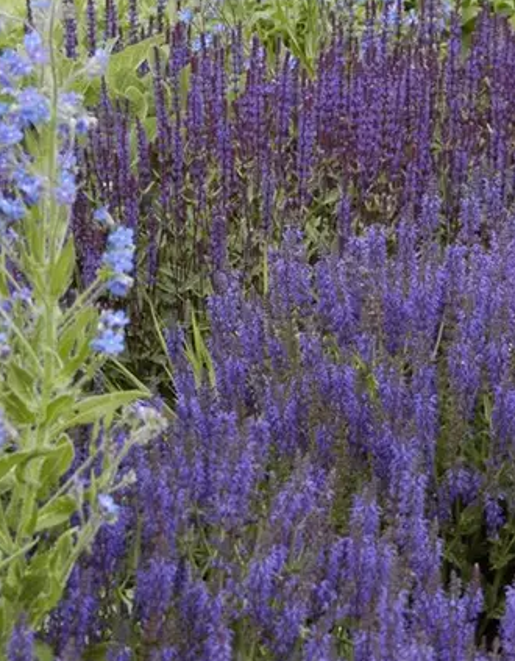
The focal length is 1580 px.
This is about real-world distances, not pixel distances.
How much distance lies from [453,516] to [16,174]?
115 centimetres

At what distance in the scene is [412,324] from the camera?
3.16 meters

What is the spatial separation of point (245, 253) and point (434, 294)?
83cm

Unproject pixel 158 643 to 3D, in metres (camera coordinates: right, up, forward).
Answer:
(-0.14, -0.44, 2.21)

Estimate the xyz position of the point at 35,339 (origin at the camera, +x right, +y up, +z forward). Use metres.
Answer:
(-0.34, -0.01, 2.43)

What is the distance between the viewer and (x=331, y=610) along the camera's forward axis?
2.30 metres

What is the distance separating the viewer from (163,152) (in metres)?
3.99

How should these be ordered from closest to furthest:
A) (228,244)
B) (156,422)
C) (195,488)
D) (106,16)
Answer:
(156,422) → (195,488) → (228,244) → (106,16)

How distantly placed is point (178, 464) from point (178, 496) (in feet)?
0.57

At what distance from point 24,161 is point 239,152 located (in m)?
1.71

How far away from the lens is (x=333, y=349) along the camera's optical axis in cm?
318

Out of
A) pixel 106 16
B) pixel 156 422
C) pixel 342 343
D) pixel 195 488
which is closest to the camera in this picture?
pixel 156 422

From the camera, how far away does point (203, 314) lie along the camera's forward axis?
395 cm

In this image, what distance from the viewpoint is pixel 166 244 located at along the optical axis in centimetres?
396

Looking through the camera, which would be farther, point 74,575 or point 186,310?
point 186,310

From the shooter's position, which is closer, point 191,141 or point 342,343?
point 342,343

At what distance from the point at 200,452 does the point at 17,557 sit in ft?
1.44

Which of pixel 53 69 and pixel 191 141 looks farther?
pixel 191 141

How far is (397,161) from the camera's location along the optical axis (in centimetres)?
410

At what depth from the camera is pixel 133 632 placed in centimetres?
237

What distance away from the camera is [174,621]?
227cm

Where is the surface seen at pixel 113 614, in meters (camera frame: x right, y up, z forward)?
(-0.22, -0.43, 2.41)

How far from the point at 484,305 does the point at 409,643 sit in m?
1.05
